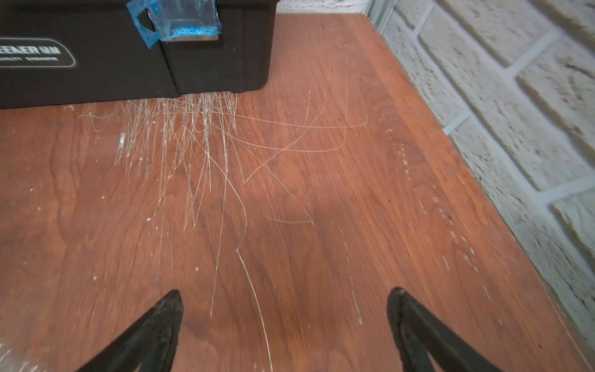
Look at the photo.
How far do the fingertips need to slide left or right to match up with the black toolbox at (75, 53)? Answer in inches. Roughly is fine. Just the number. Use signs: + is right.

-7

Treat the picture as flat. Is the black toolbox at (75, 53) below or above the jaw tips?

above

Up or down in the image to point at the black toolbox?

up

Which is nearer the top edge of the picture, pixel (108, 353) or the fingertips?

the fingertips

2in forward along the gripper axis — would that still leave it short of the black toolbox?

yep

